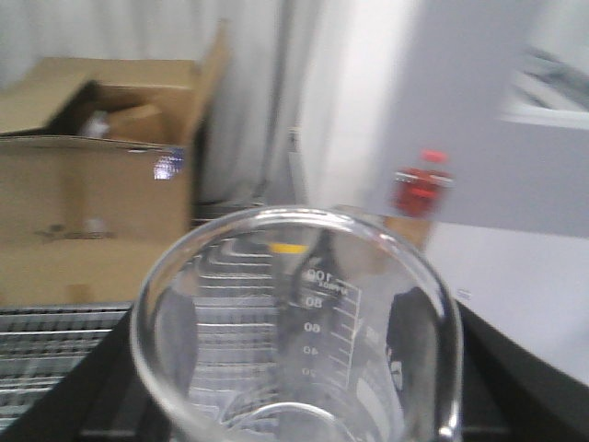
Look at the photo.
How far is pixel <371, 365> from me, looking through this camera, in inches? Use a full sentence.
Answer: Pixel <371, 365> appears at a camera distance of 4.4 in.
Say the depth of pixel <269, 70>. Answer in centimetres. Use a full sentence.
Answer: From the lens, pixel <269, 70> is about 139.9 cm away.
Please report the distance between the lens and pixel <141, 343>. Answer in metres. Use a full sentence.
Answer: Pixel <141, 343> is at a depth of 0.084 m.
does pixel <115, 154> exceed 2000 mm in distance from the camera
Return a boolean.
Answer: false
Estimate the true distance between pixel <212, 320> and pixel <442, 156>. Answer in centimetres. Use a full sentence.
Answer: Taking depth into account, pixel <212, 320> and pixel <442, 156> are 25.7 cm apart.
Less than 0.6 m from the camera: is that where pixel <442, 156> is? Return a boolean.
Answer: true
